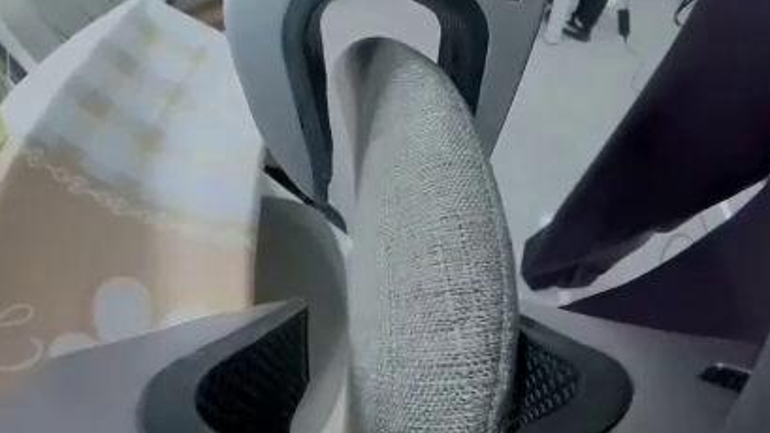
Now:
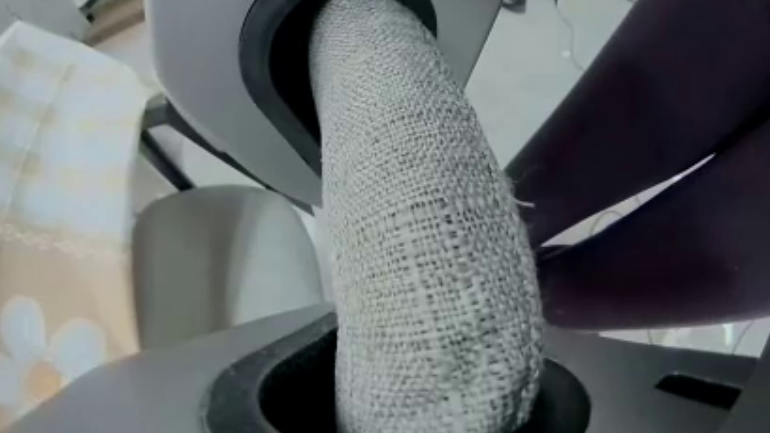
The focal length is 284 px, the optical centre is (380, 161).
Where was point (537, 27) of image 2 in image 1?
[604, 60]
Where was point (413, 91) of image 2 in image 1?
moved
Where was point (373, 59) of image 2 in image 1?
moved
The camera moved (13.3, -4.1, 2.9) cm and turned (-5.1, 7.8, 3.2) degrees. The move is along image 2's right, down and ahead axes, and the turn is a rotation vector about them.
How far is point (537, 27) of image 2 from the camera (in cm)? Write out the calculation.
Same point in image 1: (604, 60)
Lens distortion: too large to triangulate
Depth ≈ 116.8 cm
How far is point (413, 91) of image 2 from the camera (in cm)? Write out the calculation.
Same point in image 1: it moved, so can't triangulate
Depth ≈ 5.8 cm
